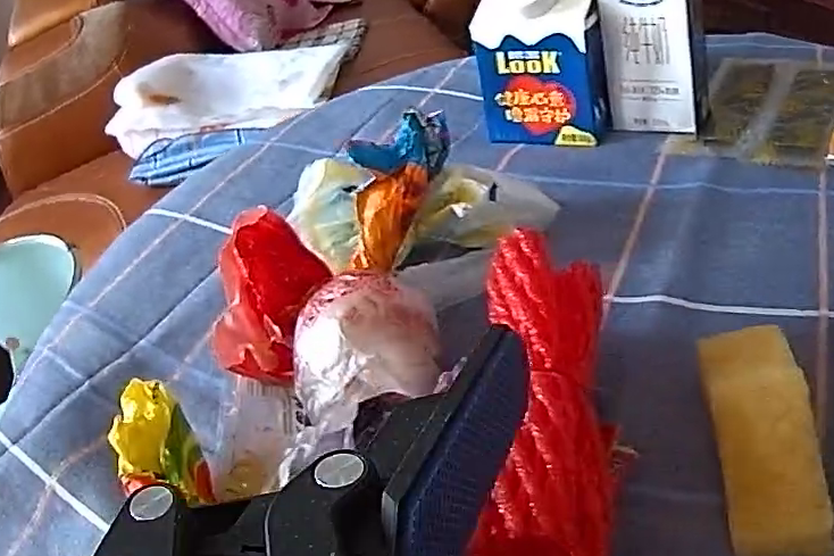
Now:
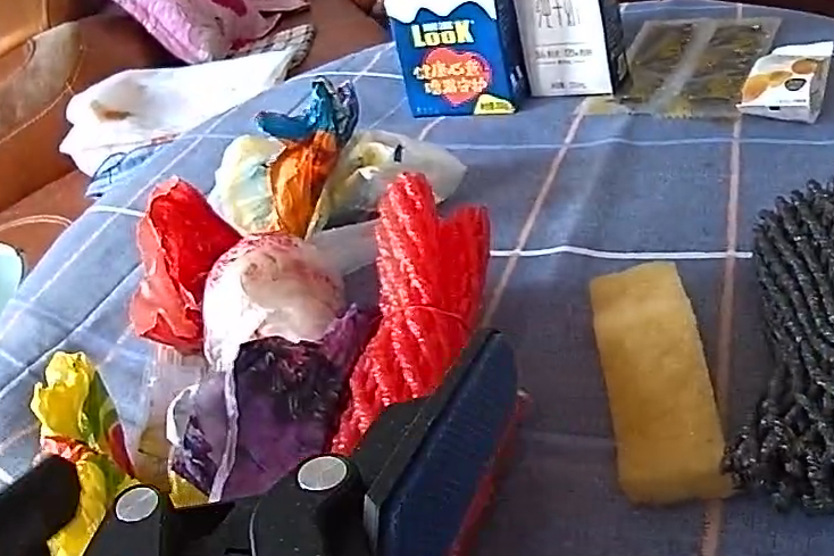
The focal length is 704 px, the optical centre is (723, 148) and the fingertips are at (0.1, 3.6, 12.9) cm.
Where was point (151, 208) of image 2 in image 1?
[235, 235]
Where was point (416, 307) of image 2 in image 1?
[541, 372]
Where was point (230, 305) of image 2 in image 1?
[327, 348]
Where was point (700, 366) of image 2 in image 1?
[810, 433]
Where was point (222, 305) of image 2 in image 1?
[317, 347]
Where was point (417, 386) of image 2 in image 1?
[546, 451]
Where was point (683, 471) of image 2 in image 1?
[794, 534]
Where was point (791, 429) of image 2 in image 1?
out of view
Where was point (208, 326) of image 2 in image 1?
[300, 365]
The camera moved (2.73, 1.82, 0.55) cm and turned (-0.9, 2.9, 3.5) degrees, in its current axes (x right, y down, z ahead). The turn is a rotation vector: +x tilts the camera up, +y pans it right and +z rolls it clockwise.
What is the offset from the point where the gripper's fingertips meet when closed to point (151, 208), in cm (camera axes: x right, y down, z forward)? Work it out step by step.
Same point in image 1: (235, 235)
Lens distortion: too large to triangulate
Estimated depth ≈ 19.9 cm
Right of the camera ≈ -21.5 cm
Down from the camera ≈ 2.3 cm
From the fingertips = (right, down, depth) − fingertips = (-21.5, 2.3, 19.9) − (0.1, 3.6, 12.9) = (-21.6, -1.3, 7.0) cm
If I closed now, would that point be between the fingertips? no
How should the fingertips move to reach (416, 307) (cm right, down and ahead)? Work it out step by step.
Same point in image 1: (541, 372)
Lens distortion: too large to triangulate
Estimated depth ≈ 17.2 cm
Right of the camera ≈ -8.2 cm
Down from the camera ≈ 4.3 cm
From the fingertips = (right, down, depth) − fingertips = (-8.2, 4.3, 17.2) − (0.1, 3.6, 12.9) = (-8.3, 0.7, 4.3) cm
If I closed now, would that point be between the fingertips? no
